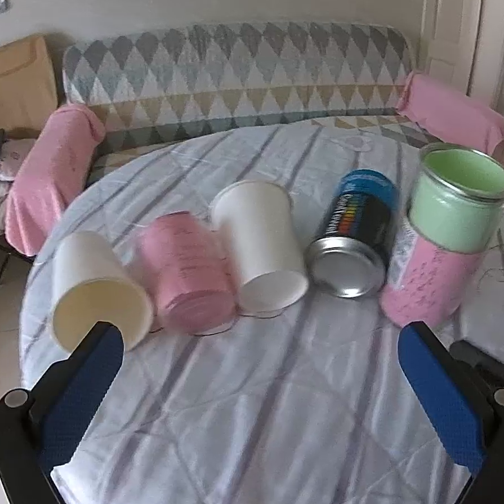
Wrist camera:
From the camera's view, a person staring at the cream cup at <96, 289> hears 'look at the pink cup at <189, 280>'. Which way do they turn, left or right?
right

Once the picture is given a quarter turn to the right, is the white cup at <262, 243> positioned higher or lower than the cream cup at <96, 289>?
lower

